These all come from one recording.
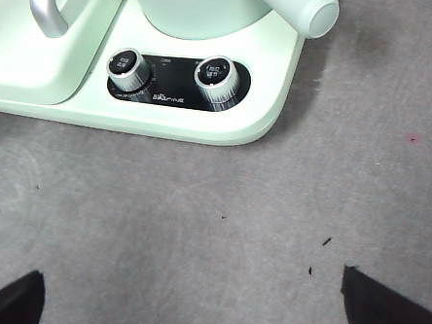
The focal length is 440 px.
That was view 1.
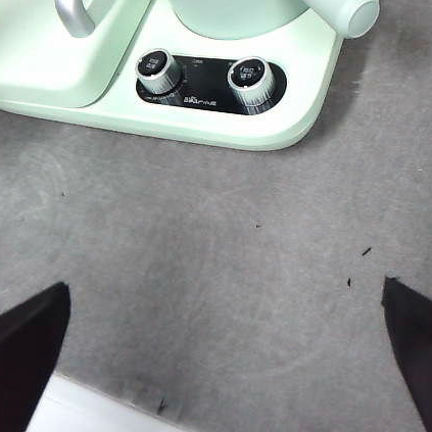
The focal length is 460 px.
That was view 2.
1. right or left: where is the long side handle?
Right
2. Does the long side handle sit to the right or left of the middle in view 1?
Right
